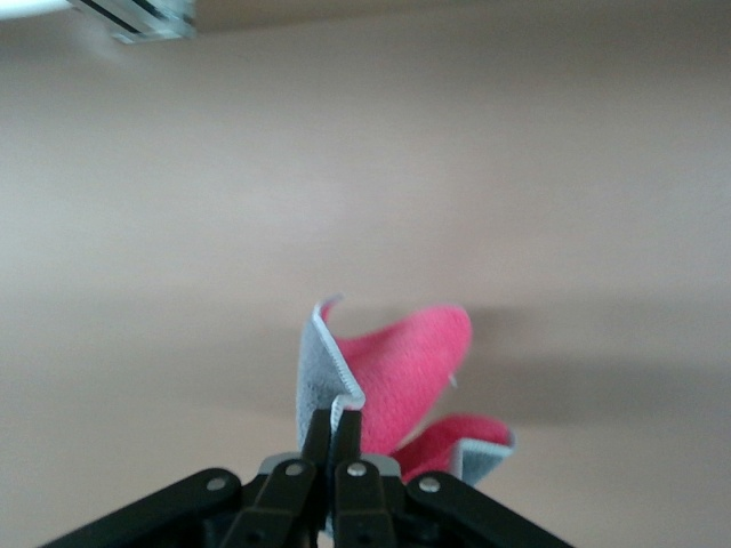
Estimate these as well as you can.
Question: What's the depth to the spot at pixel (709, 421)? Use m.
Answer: The depth is 0.390 meters.

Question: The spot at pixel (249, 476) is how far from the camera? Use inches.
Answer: Roughly 19.0 inches from the viewpoint.

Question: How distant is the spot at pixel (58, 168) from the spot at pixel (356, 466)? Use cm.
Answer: roughly 55.4 centimeters

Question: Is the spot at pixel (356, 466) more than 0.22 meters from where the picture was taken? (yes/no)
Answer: No

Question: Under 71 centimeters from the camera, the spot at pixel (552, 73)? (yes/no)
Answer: Yes

